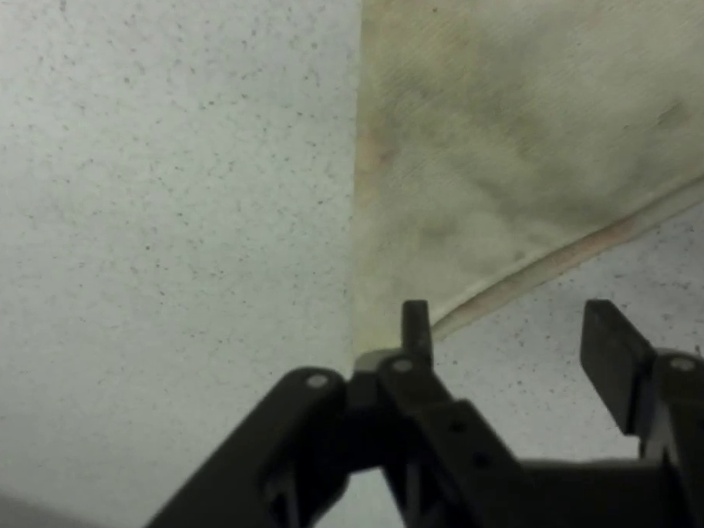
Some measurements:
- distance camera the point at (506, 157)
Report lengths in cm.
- approximately 21.9 centimetres
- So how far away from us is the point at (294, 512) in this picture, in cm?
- approximately 10.2 centimetres
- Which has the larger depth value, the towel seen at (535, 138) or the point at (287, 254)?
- the point at (287, 254)
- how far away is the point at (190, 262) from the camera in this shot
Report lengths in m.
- approximately 0.288 metres
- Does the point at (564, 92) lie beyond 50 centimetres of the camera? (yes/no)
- no
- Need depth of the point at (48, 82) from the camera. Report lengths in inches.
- approximately 9.7 inches
